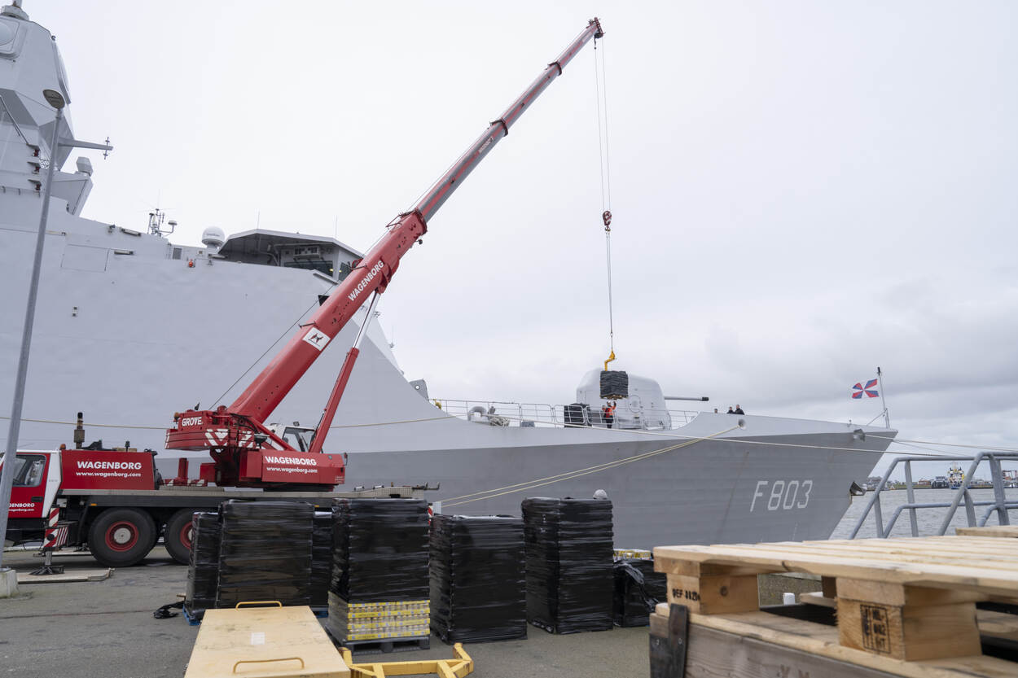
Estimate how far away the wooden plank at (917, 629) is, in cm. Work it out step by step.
Edges: (837, 628), (979, 632)
True size: about 37.6 cm
Apparent size = sqrt((979 - 837)^2 + (632 - 628)^2) = 142 px
Focal length: about 620 px
Depth = focal length * true size / apparent size = 620 * 37.6 / 142 = 164.2 cm
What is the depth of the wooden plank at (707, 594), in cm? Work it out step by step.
Edges: (666, 594), (758, 595)
True size: about 32.8 cm
Apparent size = sqrt((758 - 666)^2 + (595 - 594)^2) = 92 px
Depth = focal length * true size / apparent size = 620 * 32.8 / 92 = 221.0 cm
